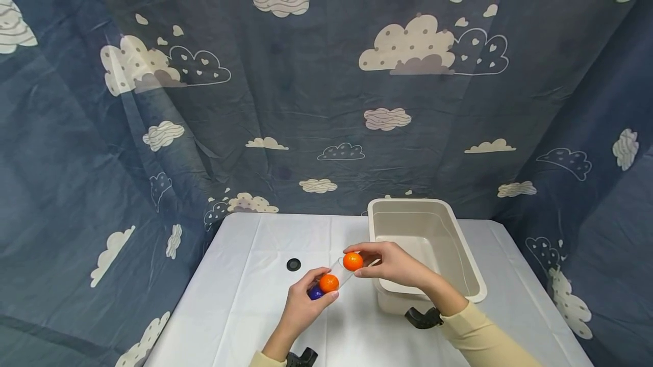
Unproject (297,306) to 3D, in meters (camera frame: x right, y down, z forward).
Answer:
(-0.038, 0.260, 0.467)

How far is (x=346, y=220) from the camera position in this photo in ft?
3.00

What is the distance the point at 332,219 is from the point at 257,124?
1.506ft

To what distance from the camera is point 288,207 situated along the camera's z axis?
2.965 ft

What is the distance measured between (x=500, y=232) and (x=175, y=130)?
1.04 meters

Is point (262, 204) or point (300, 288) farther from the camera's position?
point (262, 204)

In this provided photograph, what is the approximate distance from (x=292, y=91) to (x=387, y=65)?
0.747ft

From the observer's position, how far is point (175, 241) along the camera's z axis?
0.67 m

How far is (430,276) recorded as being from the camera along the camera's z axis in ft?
1.39

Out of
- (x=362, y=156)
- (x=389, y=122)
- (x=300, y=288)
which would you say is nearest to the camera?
(x=300, y=288)

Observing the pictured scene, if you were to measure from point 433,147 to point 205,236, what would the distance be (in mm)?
794

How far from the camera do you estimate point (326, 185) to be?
2.685 feet

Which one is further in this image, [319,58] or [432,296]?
[319,58]

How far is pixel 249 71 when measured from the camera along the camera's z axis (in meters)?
0.59

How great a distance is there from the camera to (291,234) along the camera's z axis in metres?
0.85

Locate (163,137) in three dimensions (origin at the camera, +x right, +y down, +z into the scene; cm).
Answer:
(-40.5, -13.3, 64.7)

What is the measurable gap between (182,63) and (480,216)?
999 mm

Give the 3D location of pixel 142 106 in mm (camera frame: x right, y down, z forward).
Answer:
(-411, -201, 580)

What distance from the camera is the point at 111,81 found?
50.4cm

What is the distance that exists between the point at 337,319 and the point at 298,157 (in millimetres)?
499

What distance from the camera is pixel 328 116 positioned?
642 millimetres

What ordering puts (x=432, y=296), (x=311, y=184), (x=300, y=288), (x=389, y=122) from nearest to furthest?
(x=432, y=296)
(x=300, y=288)
(x=389, y=122)
(x=311, y=184)

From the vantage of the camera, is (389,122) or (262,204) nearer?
(389,122)
